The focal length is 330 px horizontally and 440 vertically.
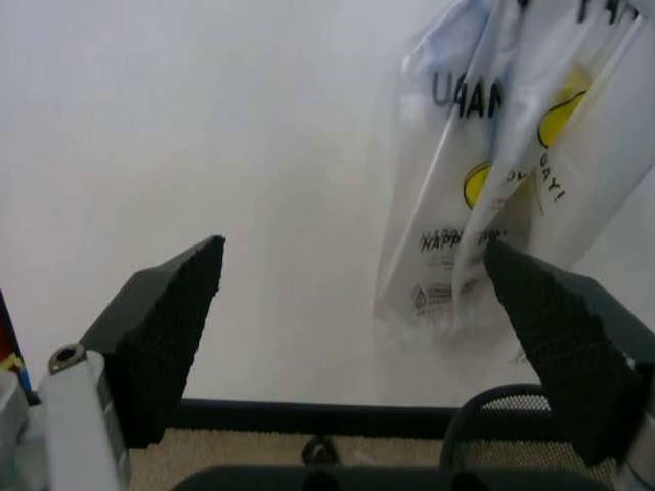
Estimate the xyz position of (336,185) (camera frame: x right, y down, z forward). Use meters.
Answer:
(0.014, -0.067, 0.483)

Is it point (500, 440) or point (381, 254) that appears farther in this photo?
point (500, 440)

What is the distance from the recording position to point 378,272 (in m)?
0.479

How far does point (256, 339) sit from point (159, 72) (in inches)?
13.07

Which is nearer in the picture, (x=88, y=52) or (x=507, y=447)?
(x=88, y=52)

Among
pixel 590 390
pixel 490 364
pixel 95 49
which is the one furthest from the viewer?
pixel 490 364

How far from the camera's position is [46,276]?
538 millimetres

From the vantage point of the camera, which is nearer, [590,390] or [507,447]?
[590,390]

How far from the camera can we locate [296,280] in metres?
0.527

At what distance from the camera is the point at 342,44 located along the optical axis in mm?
431

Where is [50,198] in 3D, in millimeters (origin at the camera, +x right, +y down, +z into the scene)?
(-419, -55, 500)

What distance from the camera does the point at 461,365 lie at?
567 mm

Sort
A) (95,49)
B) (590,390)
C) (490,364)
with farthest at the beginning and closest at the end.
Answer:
(490,364) → (95,49) → (590,390)

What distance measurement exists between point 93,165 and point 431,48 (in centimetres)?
48.7

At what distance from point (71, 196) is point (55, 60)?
0.471ft

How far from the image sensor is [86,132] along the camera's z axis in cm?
47.1

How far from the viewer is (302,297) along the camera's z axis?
21.05 inches

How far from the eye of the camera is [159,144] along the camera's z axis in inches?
18.62

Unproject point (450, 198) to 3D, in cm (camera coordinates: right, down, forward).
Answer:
(16.5, -4.8, 44.1)

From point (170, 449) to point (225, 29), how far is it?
521mm

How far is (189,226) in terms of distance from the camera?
50.6 centimetres

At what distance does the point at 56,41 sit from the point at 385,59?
43.6cm

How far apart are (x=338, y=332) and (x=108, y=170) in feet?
1.297
